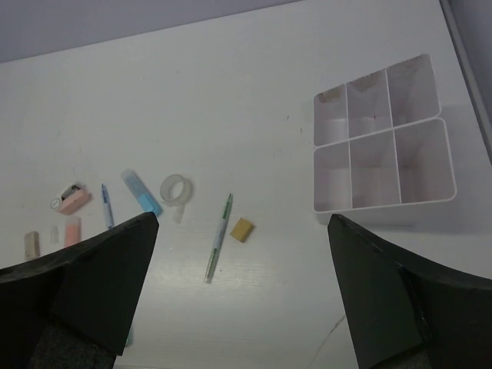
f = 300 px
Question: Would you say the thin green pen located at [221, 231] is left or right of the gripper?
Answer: left

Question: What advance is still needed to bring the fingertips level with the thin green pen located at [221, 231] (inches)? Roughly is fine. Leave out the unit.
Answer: 7

